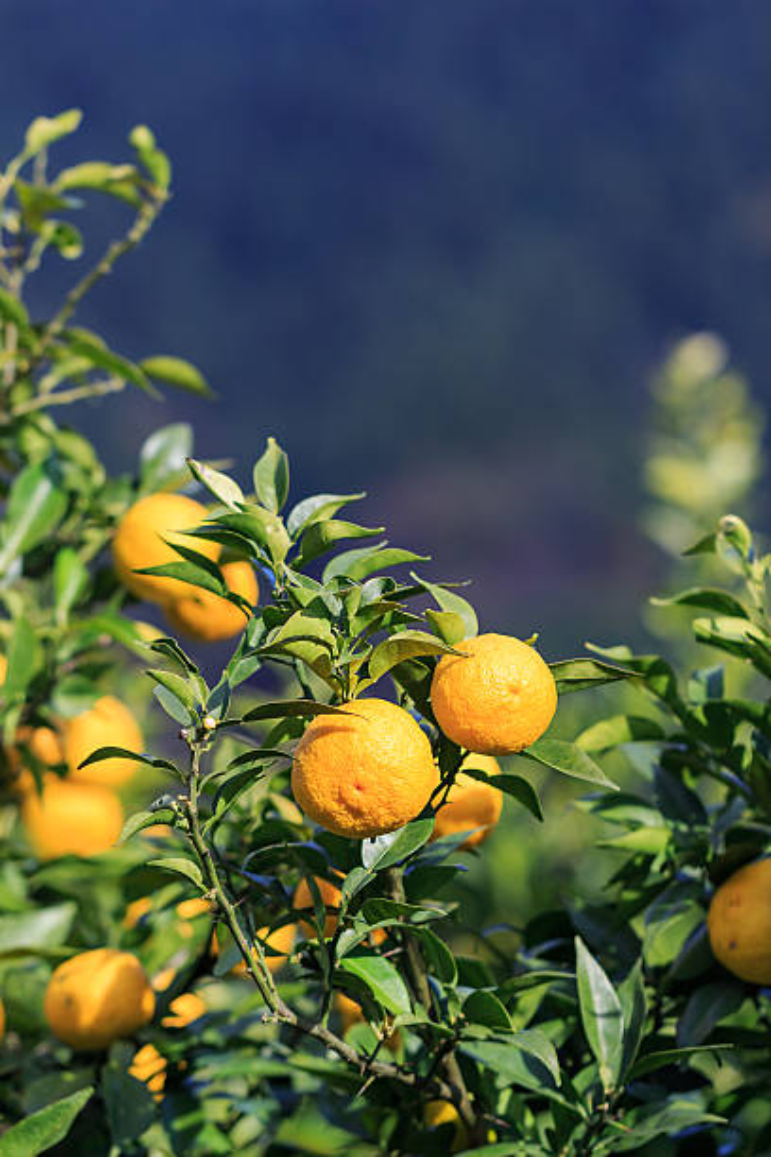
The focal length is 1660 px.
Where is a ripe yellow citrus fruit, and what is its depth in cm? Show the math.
Pixel: (363, 770)
Endpoints: (295, 794), (429, 745)
Apparent span = √((429 - 295)² + (794 - 745)²) = 143 px
True span ≈ 6.4 cm
Depth = focal length · true span / apparent span = 1660 · 6.4 / 143 = 74.3 cm
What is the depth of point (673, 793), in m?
0.98
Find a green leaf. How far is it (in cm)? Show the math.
Pixel: (599, 1016)
Endpoints: (579, 938), (615, 1086)
Apparent span = √((615 - 579)² + (1086 - 938)²) = 152 px
True span ≈ 7.9 cm
Depth = focal length · true span / apparent span = 1660 · 7.9 / 152 = 86.3 cm
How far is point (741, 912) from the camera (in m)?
0.87
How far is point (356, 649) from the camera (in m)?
0.79
